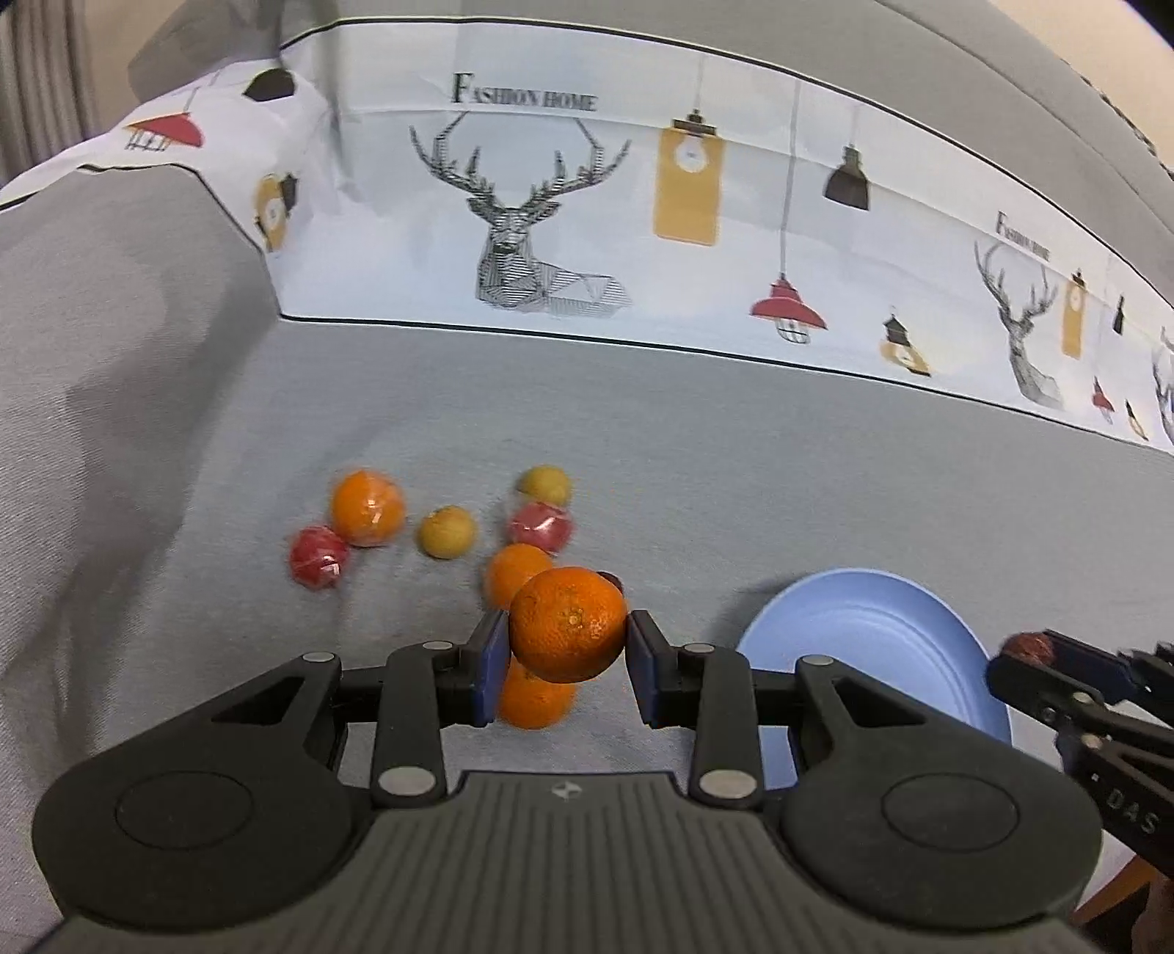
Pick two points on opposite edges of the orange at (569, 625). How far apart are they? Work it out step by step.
Physical size ≈ 3.3 cm
Endpoints: (569, 566), (569, 682)
Size in pixels = 682 - 566 = 116 px
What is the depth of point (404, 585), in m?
0.266
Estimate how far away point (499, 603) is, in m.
0.250
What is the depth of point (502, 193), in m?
0.429
